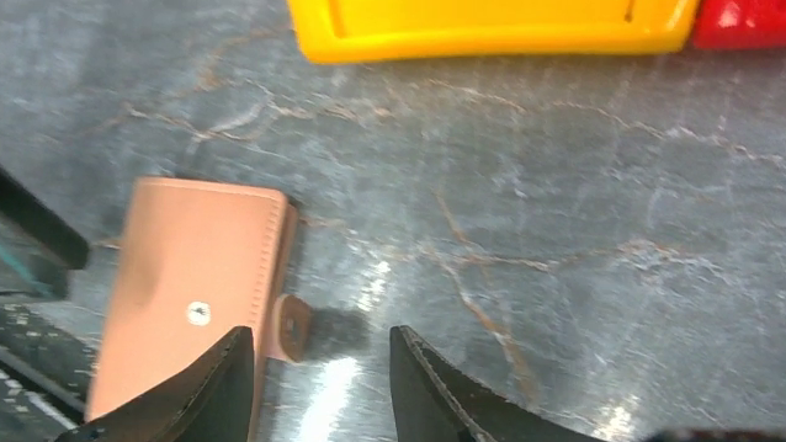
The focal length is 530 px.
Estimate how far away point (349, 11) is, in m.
0.175
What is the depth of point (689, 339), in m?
0.162
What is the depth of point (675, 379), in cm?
16.2
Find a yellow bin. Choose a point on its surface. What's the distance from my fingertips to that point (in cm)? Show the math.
Where the fingertips would meet: pixel (322, 338), depth ≈ 14.9 cm
Yellow bin: pixel (362, 19), depth ≈ 17.5 cm
Ahead = object depth - fingertip depth = 17.5 - 14.9 = 2.6 cm
Right of the fingertips ≈ 1.3 cm
Down from the fingertips ≈ -10.2 cm
Distance = √(ahead² + right² + down²) = √(2.6² + 1.3² + (-10.2)²) = 10.6 cm
